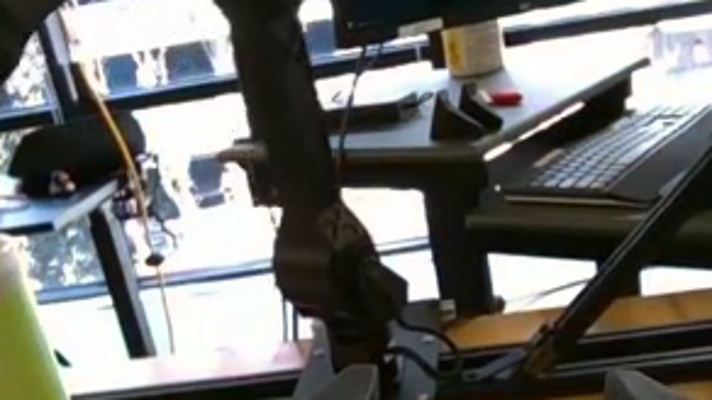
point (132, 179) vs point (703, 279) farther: point (132, 179)
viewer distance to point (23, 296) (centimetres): 60.3
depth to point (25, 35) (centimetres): 42.8
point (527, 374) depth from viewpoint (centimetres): 63.4
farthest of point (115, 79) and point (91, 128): point (115, 79)
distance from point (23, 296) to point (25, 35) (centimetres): 24.8
